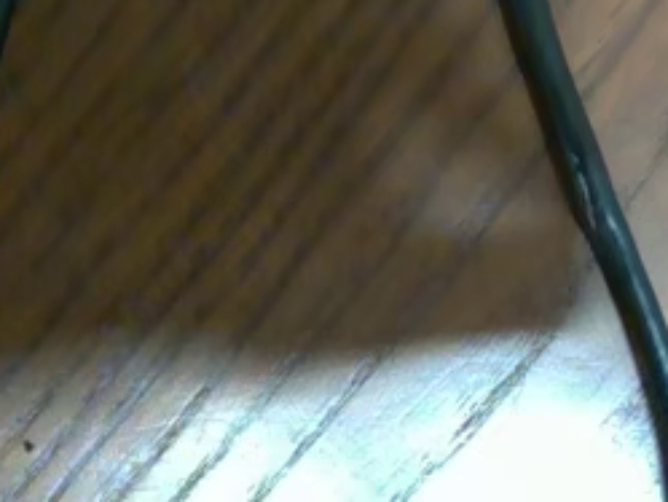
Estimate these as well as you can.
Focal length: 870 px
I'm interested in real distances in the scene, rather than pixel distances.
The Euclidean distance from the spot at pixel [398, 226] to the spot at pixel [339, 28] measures 2.7 cm.
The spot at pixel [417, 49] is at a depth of 11.1 cm.
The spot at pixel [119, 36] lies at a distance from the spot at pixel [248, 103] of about 1.7 cm.
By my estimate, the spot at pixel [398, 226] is 11.6 cm from the camera.
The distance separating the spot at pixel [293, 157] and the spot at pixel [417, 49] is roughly 2.1 cm.
